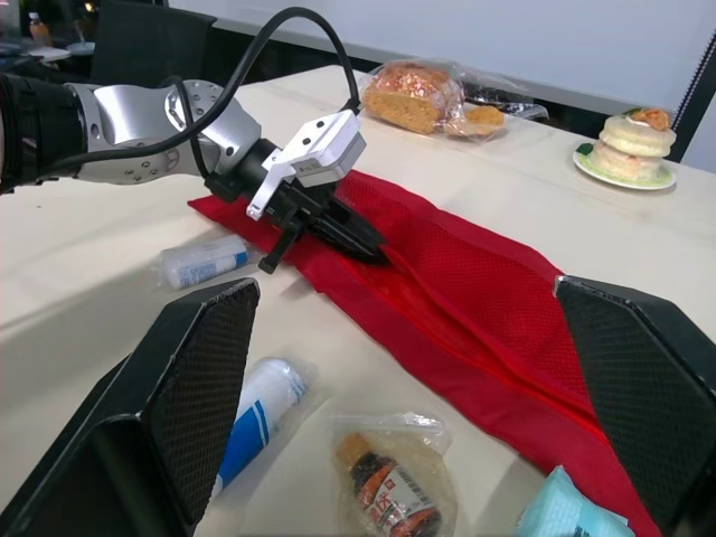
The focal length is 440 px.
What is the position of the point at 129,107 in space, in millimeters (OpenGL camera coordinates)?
(-152, 106, -286)

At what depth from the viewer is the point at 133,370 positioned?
62 millimetres

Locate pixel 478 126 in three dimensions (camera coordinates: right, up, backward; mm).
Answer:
(161, 193, -594)

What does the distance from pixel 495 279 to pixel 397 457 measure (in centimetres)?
17.3

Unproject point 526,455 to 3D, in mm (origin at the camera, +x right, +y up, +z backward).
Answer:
(93, -104, -242)

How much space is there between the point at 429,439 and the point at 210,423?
201 millimetres

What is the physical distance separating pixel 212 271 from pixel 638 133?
488mm

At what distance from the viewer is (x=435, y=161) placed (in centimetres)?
55.8

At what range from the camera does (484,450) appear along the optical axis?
247 mm

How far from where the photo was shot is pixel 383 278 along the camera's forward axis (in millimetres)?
356

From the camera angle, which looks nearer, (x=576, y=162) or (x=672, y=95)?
(x=576, y=162)

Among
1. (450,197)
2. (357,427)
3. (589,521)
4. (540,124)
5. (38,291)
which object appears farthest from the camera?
(540,124)

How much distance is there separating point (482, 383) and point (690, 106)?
2.230ft

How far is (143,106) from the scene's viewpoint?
0.962ft

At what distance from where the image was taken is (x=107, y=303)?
32.9cm

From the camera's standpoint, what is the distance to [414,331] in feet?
1.031

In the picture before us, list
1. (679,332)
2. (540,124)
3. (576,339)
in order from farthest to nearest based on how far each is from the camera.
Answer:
(540,124), (576,339), (679,332)

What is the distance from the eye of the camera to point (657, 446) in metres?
0.067

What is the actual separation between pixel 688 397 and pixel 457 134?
0.585 m

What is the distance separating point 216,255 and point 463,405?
22.0 cm

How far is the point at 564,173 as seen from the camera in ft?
1.826

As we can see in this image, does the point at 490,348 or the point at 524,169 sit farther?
the point at 524,169
